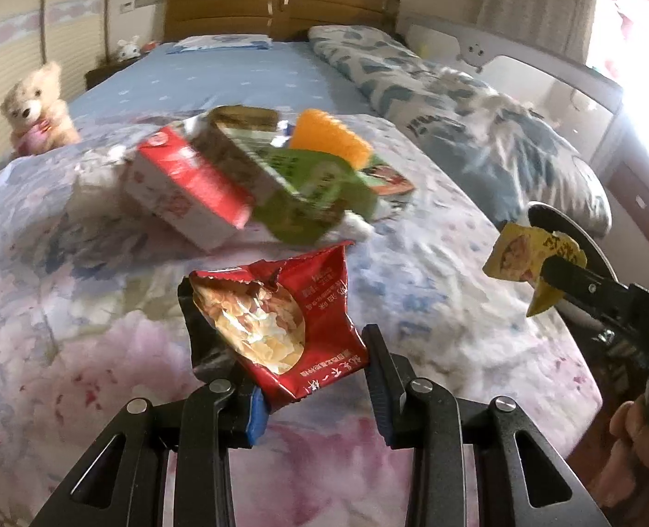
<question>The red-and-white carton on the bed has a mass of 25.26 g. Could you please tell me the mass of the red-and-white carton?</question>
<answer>The red-and-white carton has a mass of 25.26 g.</answer>
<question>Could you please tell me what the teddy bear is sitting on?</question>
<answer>The teddy bear is sitting on the bed.</answer>
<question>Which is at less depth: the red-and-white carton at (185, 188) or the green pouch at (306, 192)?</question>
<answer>The red-and-white carton</answer>
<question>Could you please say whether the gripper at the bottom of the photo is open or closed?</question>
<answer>The gripper is partly open, with its jaws apart around the red packet.</answer>
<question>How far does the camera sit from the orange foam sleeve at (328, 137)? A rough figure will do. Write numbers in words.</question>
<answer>Eight inches</answer>
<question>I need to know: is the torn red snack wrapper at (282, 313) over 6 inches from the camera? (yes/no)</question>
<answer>No</answer>
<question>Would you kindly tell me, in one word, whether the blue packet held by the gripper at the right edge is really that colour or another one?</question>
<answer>Yellow</answer>
